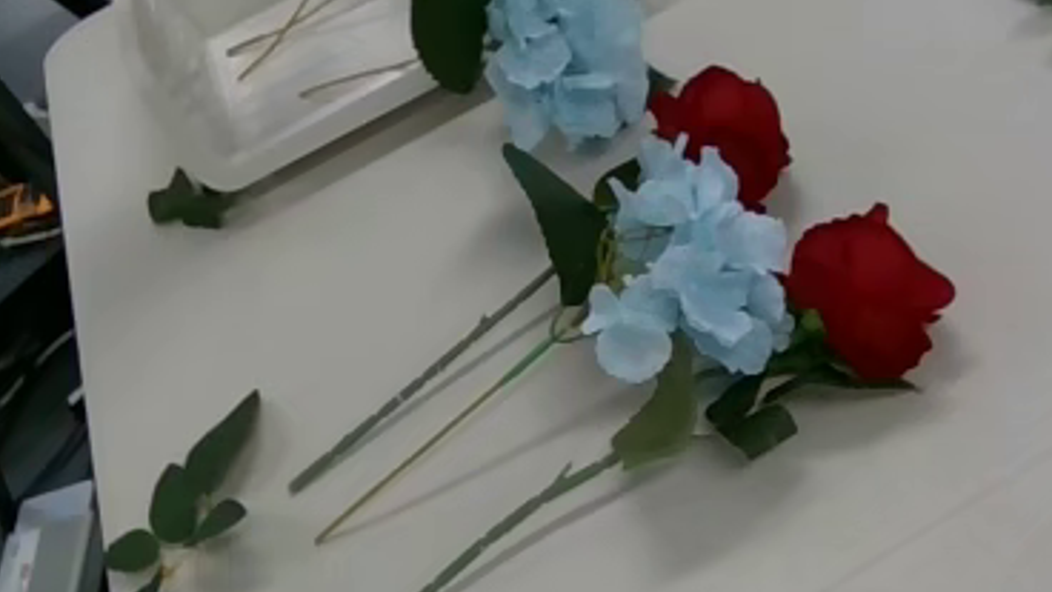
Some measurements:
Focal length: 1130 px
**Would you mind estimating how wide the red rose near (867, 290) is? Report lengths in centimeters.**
About 5.2 centimeters across.

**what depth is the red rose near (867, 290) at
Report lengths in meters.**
I'd say 0.511 meters.

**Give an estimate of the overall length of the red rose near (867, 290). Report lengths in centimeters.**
7.6 centimeters.

